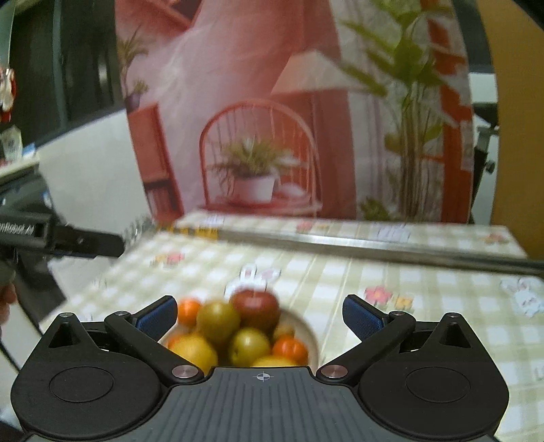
What's the depth to the surface at (x=75, y=334), in cm?
6.4 cm
Which is at less depth: the surface at (x=332, y=203) or the surface at (x=198, y=280)?
the surface at (x=198, y=280)
Distance, the surface at (x=75, y=334) to the surface at (x=174, y=176), in cm?
94.2 cm
